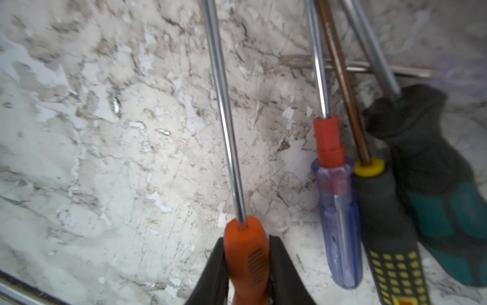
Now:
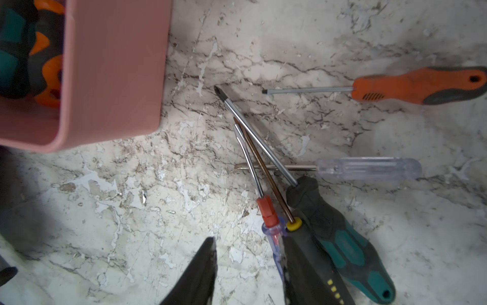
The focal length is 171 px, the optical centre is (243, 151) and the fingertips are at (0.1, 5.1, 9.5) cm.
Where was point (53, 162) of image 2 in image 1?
out of view
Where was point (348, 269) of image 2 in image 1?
[454, 241]
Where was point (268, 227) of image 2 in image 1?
[325, 167]
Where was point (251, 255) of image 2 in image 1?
[282, 206]
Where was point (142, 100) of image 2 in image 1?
out of view
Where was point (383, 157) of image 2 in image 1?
out of view
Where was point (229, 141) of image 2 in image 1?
[275, 6]
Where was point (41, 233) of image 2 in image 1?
out of view
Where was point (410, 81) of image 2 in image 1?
out of view
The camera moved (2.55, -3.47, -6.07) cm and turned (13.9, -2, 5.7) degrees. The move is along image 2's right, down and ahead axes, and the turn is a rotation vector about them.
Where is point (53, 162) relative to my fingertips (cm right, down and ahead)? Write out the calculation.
Same point in image 1: out of view, so can't triangulate
Depth: about 16.4 cm
Right of the camera: about -18.4 cm
Down from the camera: about 0.9 cm
From the fingertips = (right, down, depth) - fingertips = (-18.4, 0.9, 16.4) - (0.1, 5.1, 9.5) = (-18.5, -4.2, 6.9) cm
Between the fingers? no
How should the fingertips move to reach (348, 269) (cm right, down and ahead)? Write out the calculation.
Same point in image 1: (454, 241)
Lens distortion: small
Corrected for the turn = (454, 241) rotated by (-13.9, 2, -5.7) degrees = (521, 281)
Disparity in x = 521 - 348 = 173 px
Pixels from centre = 521 - 243 = 278 px
Depth = (focal length * move right - pixels from centre * move ahead) / disparity = (171 * 2.55 - 278 * (-6.07)) / 173 = (436.05 - (-1687.46)) / 173 = 2123.51 / 173 = 12.3 cm
Right of the camera: about 7.6 cm
Down from the camera: about 7.9 cm
From the fingertips = (right, down, depth) - fingertips = (7.6, 7.9, 12.3) - (0.1, 5.1, 9.5) = (7.5, 2.8, 2.8) cm
Between the fingers? no
